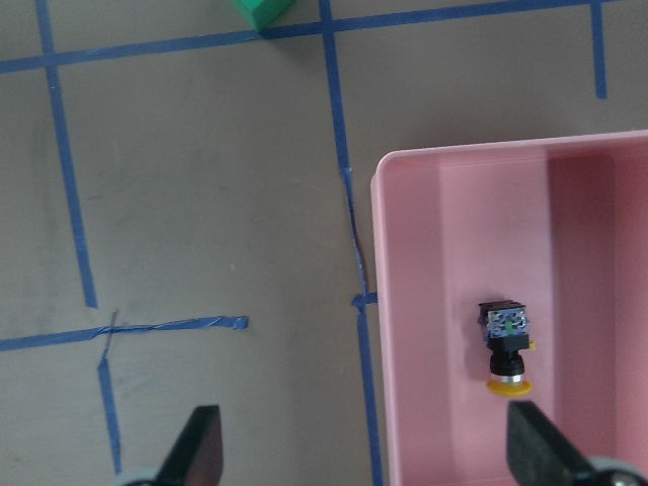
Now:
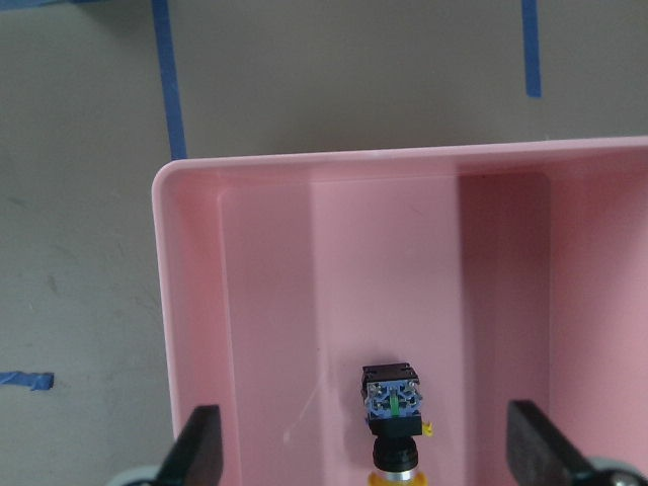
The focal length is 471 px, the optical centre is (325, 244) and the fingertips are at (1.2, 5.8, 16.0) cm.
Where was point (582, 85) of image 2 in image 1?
[637, 89]
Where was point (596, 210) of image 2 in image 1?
out of view
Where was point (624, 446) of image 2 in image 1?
out of view
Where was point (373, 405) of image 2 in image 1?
[493, 327]
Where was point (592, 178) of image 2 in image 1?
out of view
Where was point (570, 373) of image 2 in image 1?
[632, 303]
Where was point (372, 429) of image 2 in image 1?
[490, 347]
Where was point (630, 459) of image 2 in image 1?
out of view
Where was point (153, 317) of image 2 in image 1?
[324, 272]
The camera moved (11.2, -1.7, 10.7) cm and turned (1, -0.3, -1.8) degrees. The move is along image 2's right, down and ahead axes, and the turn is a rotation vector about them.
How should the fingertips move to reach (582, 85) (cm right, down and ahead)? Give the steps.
Same point in image 1: (637, 89)
Lens distortion: small
With the camera's turn undone = (637, 89) rotated by (-1, 0.3, 1.8) degrees = (643, 107)
Disparity in x = 643 - 582 = 61 px
Pixels from centre = 643 - 325 = 318 px
Depth = (focal length · move right - pixels from centre · move ahead) / disparity = (471 · 11.2 - 318 · 10.7) / 61 = (5275.2 - 3402.6) / 61 = 1872.6 / 61 = 30.7 cm
Right of the camera = (x - centre x) · depth / focal length = (582 - 325) · 30.7 / 471 = 16.8 cm
Down from the camera = (y - centre y) · depth / focal length = (85 - 244) · 30.7 / 471 = -10.4 cm
From the fingertips = (right, down, depth) - fingertips = (16.8, -10.4, 30.7) - (1.2, 5.8, 16.0) = (15.6, -16.2, 14.7) cm
Between the fingers? no
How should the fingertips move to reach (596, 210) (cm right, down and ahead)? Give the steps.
Same point in image 1: out of view, so can't triangulate
Estimated depth ≈ 27.6 cm
Right of the camera = (x - centre x) · depth / focal length = (596 - 325) · 27.6 / 471 = 15.9 cm
Down from the camera = (y - centre y) · depth / focal length = (210 - 244) · 27.6 / 471 = -2.0 cm
From the fingertips = (right, down, depth) - fingertips = (15.9, -2.0, 27.6) - (1.2, 5.8, 16.0) = (14.7, -7.8, 11.6) cm
Between the fingers? no
